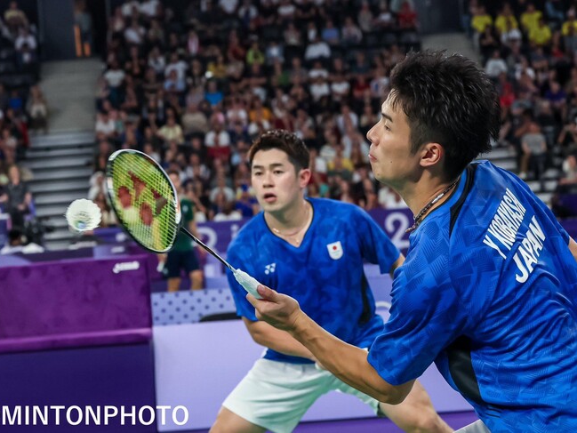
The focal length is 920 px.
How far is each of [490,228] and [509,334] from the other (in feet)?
0.83

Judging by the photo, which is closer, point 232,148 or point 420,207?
point 420,207

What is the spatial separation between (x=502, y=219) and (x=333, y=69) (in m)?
15.1

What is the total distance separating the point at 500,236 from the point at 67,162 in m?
15.1

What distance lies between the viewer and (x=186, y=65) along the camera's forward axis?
17.3 metres

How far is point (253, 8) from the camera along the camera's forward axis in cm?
1860

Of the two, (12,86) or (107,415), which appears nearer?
(107,415)

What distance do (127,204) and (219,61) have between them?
14653mm

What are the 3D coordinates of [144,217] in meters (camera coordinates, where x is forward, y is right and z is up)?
(3.03, -0.47, 0.00)

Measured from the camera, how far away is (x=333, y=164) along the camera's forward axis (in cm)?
1390

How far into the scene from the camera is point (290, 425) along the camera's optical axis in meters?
4.07

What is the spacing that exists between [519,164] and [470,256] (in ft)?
42.9

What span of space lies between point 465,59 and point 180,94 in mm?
14856

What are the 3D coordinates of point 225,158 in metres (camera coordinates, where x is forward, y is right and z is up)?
(14.96, -1.02, 0.94)

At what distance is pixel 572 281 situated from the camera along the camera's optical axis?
228 centimetres

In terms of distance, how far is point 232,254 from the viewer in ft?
13.8

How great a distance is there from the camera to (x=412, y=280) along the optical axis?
7.12 feet

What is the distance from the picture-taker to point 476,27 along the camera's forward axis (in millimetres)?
18491

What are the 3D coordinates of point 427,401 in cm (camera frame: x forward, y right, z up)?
(368, 55, -74)

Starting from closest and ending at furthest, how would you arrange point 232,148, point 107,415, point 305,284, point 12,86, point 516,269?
1. point 516,269
2. point 305,284
3. point 107,415
4. point 232,148
5. point 12,86

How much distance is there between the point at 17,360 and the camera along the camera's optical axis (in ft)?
19.0

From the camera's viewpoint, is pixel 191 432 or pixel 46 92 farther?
pixel 46 92

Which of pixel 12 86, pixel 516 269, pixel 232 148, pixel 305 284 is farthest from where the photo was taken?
pixel 12 86
